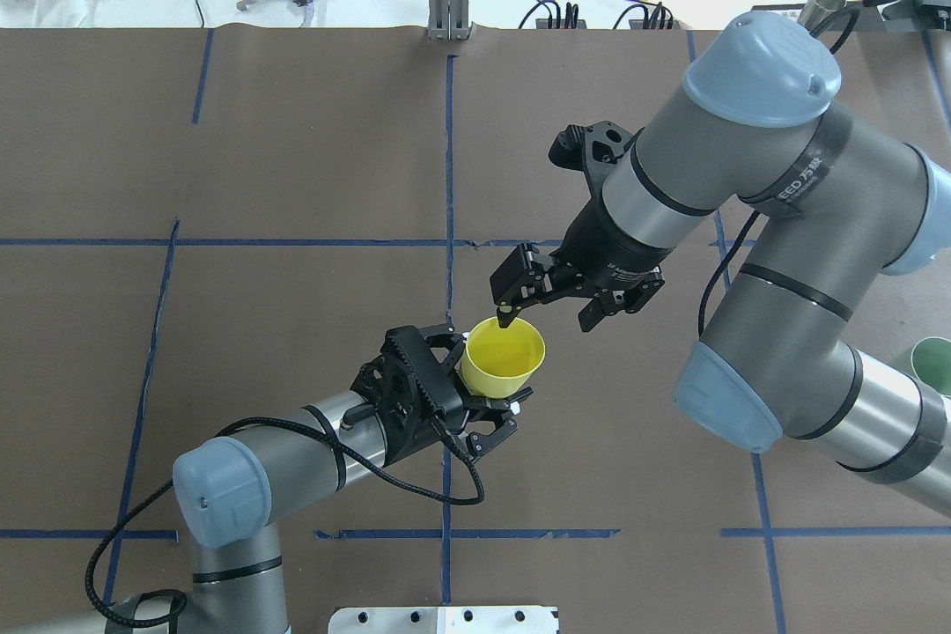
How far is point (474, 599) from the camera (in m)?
0.731
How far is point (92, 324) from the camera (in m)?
0.849
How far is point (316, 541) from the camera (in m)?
0.756
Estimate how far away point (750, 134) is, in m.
0.363
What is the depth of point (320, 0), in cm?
119.3
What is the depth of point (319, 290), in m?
0.870
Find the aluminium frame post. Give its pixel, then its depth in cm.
(447, 19), 99.0 cm
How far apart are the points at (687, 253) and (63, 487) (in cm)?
88.8
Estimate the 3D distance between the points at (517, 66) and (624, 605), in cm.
81.7
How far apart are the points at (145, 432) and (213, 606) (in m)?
0.363
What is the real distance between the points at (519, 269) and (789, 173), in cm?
21.0
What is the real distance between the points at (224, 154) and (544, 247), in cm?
51.0
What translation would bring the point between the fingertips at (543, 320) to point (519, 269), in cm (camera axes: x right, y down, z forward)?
-3.3, -4.3, -9.9
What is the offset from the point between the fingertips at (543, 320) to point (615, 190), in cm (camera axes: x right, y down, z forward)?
3.0, -9.6, -16.4
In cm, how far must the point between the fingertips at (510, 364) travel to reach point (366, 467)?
20.3
